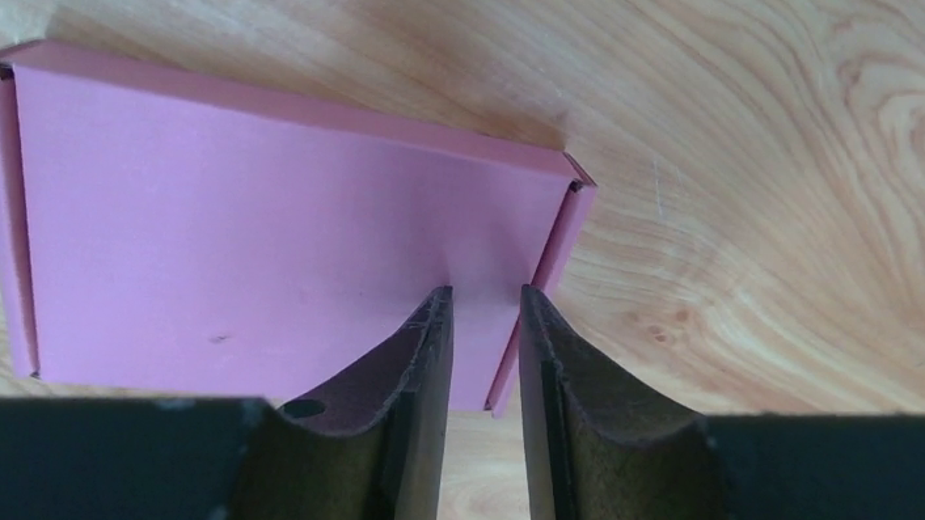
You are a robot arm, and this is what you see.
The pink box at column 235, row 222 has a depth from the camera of 13.2 cm.
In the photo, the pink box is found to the left of the gripper.
